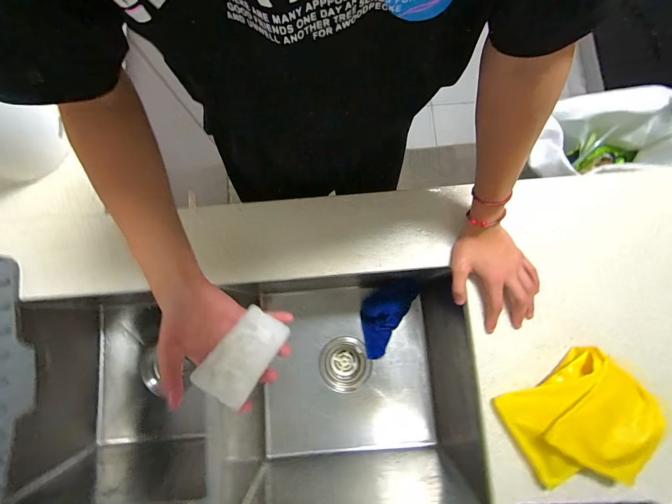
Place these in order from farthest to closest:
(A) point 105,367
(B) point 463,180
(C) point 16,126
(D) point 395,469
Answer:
(B) point 463,180 > (A) point 105,367 > (D) point 395,469 > (C) point 16,126

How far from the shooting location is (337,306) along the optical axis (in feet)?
2.25

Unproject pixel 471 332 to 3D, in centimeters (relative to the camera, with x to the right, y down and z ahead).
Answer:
(19.8, 11.7, 46.4)

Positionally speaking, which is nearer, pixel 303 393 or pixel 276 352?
pixel 276 352

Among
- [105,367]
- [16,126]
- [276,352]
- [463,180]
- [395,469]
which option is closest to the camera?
[276,352]

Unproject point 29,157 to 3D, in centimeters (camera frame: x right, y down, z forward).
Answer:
(-45.7, -14.0, 47.3)

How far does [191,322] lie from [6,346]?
356 mm

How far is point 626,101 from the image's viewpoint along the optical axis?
0.63 metres

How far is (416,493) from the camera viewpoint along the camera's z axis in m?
0.55

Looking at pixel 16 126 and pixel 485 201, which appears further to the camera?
pixel 16 126

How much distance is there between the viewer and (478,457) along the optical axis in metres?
0.47

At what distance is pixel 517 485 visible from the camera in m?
0.43

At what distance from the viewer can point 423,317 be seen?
66.2 cm

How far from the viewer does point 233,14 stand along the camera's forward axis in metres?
0.22

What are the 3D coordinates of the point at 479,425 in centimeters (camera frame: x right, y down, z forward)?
(20.5, 24.8, 45.4)

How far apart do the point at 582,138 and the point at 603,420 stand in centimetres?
52.1

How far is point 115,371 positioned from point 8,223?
1.130 feet

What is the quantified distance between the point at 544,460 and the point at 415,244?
0.33m

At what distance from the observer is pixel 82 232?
0.49 m

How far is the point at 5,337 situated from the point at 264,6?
0.58 m

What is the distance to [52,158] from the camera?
485mm

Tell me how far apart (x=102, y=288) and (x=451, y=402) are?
0.61 metres
